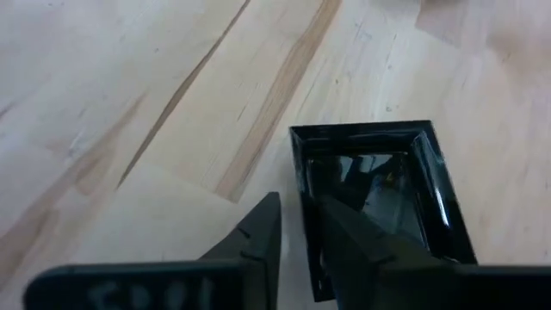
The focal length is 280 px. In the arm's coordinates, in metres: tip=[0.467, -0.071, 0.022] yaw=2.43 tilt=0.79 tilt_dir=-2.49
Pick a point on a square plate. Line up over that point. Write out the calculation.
Square plate: pixel (379, 184)
Going straight down, the gripper lands at: (303, 206)
Offset right in the image ~ 0.029 m
Offset up in the image ~ 0.008 m
Image right, in the arm's axes = (cos(yaw), sin(yaw)) = (cos(2.43), sin(2.43)) = (-0.757, 0.653)
Image up, in the arm's axes = (-sin(yaw), cos(yaw)) = (-0.653, -0.757)
Move = offset right * image right + offset up * image up = 0.029 * (-0.757, 0.653) + 0.008 * (-0.653, -0.757) = (-0.027, 0.013) m
Target = tip + move = (0.467, -0.071) + (-0.027, 0.013) = (0.440, -0.058) m
Length of the move = sqrt((-0.027)**2 + 0.013**2) = 0.030 m
Lined up already (within 0.02 m)? 0.030 >= 0.02, so no
